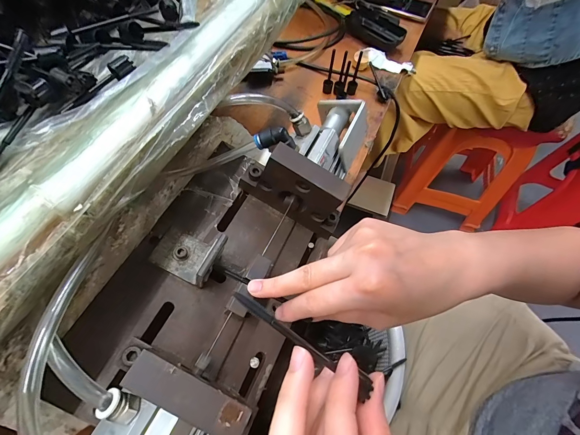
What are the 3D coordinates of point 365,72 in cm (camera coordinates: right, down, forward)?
(12.4, -24.0, 48.8)

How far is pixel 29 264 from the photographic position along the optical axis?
0.149 metres

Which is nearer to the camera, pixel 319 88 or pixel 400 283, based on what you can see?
pixel 400 283

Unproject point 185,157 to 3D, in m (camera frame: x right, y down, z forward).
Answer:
(-0.110, -0.063, 0.311)

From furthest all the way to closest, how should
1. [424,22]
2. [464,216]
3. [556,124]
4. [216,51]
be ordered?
1. [464,216]
2. [556,124]
3. [424,22]
4. [216,51]

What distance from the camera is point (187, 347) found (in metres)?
0.227

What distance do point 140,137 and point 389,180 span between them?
1.013 meters

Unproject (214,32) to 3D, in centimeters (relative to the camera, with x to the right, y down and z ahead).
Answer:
(-6.3, -15.4, 24.7)

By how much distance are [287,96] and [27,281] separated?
392 millimetres

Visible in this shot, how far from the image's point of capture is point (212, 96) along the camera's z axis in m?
0.236

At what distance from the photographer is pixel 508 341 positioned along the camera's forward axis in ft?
1.282

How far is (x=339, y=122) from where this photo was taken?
0.322 meters

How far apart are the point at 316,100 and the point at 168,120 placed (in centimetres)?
29.5

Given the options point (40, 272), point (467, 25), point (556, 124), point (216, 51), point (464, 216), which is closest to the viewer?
point (40, 272)

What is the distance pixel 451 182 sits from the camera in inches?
51.50

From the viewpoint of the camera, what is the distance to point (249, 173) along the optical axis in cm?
27.8

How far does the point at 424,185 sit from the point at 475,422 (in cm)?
87.1

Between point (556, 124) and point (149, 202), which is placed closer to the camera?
point (149, 202)

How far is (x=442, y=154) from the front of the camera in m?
0.918

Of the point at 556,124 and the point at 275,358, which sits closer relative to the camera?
the point at 275,358

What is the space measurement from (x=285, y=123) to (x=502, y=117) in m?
0.602

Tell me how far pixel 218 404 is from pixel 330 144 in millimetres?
216

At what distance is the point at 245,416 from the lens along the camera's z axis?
0.164 m
